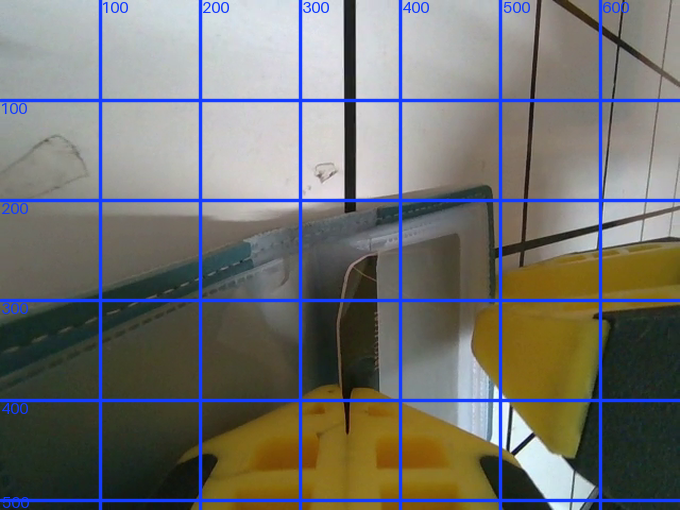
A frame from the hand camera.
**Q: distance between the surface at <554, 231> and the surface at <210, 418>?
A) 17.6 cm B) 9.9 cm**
A

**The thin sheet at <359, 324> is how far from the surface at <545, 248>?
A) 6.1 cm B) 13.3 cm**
B

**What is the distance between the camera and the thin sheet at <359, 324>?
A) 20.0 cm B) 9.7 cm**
B

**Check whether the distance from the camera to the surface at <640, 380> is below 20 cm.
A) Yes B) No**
A

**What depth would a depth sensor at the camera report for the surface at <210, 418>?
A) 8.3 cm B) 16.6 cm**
A

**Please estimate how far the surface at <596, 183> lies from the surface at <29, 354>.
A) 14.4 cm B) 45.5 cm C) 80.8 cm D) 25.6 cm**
D

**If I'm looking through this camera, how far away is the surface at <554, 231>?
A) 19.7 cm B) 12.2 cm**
A

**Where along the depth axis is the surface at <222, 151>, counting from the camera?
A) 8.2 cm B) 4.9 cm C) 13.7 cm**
A

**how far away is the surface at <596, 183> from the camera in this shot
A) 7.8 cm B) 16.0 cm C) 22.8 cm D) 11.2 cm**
C

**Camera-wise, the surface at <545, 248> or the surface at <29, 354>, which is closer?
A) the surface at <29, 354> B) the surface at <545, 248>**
A

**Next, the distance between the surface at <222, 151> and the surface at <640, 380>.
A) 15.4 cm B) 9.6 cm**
B

